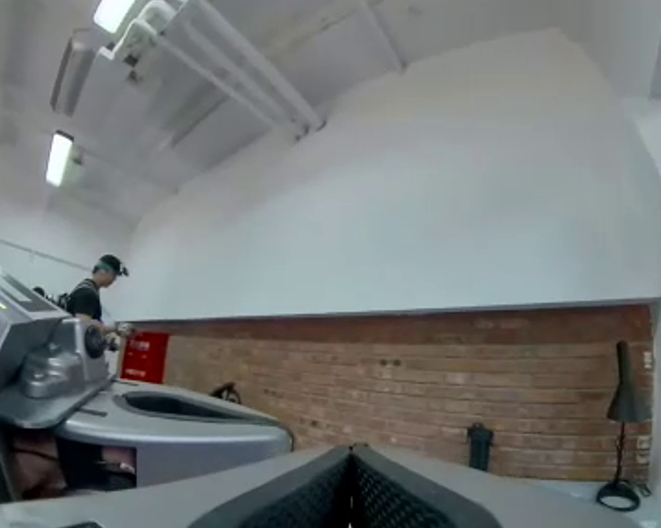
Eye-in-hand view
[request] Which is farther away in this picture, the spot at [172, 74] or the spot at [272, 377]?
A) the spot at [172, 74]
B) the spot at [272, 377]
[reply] A)
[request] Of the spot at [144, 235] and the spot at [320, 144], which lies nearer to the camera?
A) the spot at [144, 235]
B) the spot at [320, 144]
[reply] B)
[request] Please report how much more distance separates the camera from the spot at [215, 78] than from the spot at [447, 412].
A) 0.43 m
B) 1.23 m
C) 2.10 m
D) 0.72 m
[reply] D)
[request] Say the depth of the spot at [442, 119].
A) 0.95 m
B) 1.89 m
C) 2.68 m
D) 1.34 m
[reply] D)
